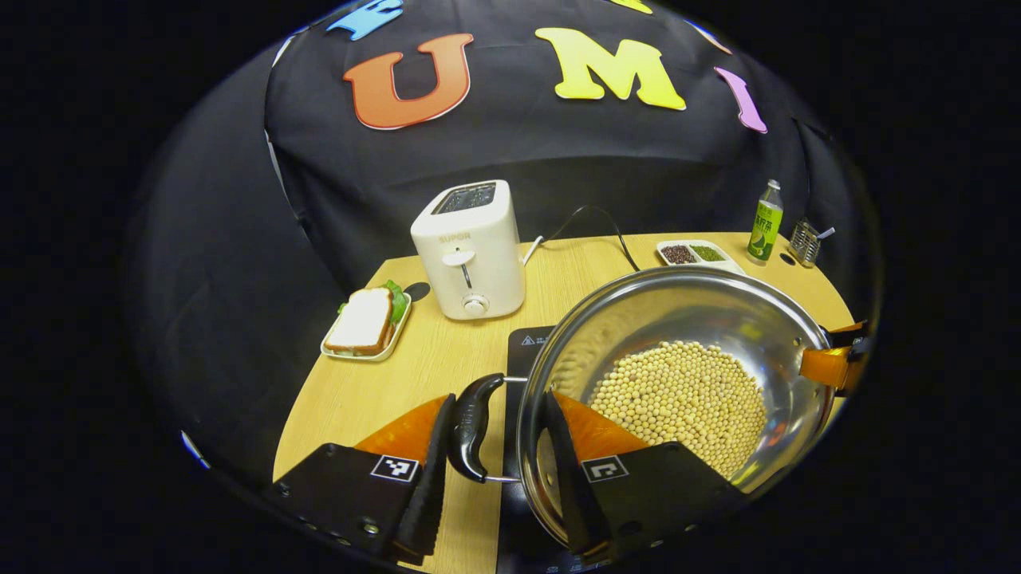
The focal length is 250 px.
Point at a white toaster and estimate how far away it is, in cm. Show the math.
Position in the image: (470, 250)
Edge pixels: (423, 262), (518, 243)
Apparent size = sqrt((518 - 423)**2 + (262 - 243)**2) = 97 px
Actual size ~ 11.8 cm
Distance from the camera = focal length * actual size / apparent size = 250 * 11.8 / 97 = 30.4 cm
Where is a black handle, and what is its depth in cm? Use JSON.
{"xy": [472, 435], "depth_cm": 11.2}
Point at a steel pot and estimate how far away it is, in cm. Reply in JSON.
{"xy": [661, 311], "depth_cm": 19.9}
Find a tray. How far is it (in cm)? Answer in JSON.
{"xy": [389, 347], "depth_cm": 30.3}
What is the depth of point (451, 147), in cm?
45.7
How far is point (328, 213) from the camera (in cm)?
52.1
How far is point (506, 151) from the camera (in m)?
0.47
